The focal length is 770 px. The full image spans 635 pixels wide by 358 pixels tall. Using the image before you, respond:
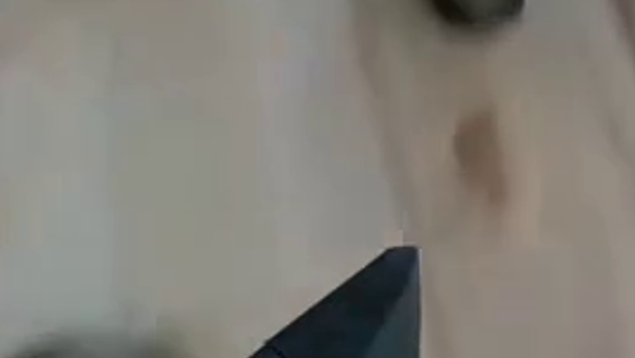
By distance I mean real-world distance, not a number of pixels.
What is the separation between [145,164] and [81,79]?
38 mm

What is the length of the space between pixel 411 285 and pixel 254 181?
0.166 metres

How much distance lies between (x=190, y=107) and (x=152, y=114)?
1.2 centimetres

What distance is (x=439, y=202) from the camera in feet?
0.811

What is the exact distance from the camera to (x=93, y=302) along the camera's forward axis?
0.240 metres

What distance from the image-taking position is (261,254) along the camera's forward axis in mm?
243

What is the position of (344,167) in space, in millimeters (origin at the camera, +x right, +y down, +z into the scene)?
(10, -4, 253)

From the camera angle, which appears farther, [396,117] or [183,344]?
[396,117]

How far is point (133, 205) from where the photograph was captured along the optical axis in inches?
9.87

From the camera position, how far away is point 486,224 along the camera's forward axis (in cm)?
24.4

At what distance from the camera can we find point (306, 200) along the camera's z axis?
9.81 inches

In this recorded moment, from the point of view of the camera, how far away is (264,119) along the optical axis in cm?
26.0

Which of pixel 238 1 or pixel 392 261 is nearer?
pixel 392 261

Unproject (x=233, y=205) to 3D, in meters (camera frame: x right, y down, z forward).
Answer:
(-0.025, 0.008, 0.250)

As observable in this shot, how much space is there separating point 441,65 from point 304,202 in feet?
0.225

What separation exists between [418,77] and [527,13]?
0.163ft

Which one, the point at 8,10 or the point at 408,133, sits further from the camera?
the point at 8,10

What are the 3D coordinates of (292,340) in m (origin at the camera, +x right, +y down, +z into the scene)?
(-0.002, 0.015, 0.077)

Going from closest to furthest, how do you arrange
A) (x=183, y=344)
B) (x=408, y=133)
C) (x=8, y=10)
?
(x=183, y=344), (x=408, y=133), (x=8, y=10)

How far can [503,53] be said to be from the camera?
0.267 m

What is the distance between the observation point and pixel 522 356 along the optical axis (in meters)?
0.228

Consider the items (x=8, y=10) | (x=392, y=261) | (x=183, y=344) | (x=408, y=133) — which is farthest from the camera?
(x=8, y=10)

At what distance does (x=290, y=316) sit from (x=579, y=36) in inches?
5.59
